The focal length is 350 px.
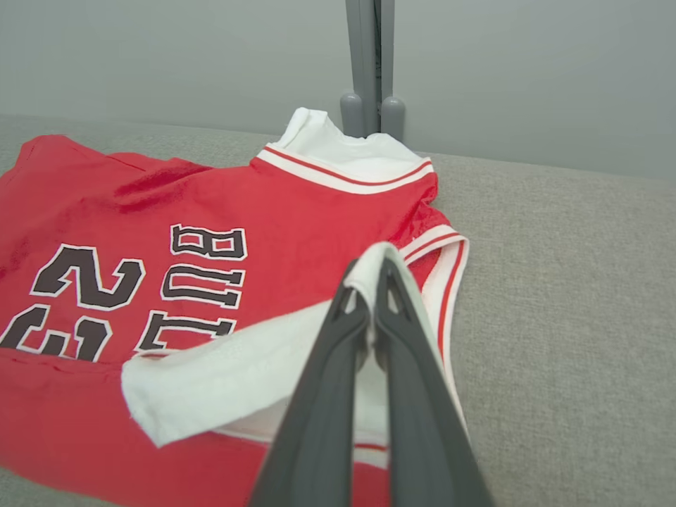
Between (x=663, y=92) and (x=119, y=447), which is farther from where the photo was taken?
(x=663, y=92)

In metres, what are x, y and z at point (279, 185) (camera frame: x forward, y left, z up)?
(0.270, 0.044, 0.053)

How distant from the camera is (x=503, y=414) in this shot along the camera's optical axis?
0.170m

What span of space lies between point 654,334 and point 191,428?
247mm

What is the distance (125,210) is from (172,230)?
43mm

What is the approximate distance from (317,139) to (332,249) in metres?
0.118

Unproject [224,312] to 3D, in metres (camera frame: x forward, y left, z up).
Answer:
(0.216, 0.069, -0.036)

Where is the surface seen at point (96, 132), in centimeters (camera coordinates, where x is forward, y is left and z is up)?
(37.3, 25.0, 12.5)

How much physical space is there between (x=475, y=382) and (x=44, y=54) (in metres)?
0.893

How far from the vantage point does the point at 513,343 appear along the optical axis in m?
0.189

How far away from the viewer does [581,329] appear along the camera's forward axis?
18.9 cm

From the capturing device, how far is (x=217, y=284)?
0.751 ft

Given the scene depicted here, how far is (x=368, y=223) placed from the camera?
0.804 ft

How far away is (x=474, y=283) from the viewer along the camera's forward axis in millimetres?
213

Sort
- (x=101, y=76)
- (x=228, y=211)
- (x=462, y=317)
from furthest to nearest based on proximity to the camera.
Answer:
1. (x=101, y=76)
2. (x=228, y=211)
3. (x=462, y=317)

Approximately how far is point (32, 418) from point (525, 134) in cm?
60.8

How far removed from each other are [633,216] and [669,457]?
0.167 m

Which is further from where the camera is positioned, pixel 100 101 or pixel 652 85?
pixel 100 101

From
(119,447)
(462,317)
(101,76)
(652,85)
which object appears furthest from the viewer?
(101,76)

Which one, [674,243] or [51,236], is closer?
[674,243]

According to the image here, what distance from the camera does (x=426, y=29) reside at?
0.428m

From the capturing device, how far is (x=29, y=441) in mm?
174

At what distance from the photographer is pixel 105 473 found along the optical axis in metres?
0.165
